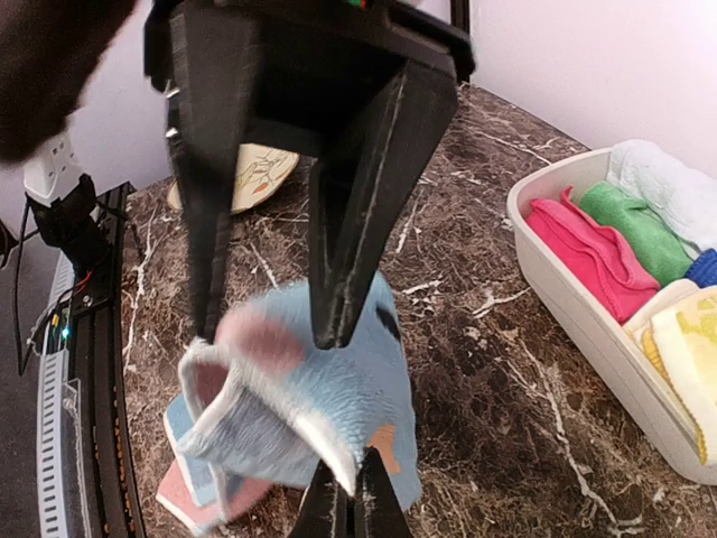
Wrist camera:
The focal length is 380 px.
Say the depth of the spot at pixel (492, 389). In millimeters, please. Approx. 290 millimeters
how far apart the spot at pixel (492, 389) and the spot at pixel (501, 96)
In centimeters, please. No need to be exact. Approx. 63 centimeters
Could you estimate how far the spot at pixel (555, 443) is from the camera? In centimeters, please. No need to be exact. Approx. 25 centimeters
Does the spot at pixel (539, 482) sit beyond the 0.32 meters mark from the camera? No
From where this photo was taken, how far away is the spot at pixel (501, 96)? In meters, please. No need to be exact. Approx. 0.68 meters
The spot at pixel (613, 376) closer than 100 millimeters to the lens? No
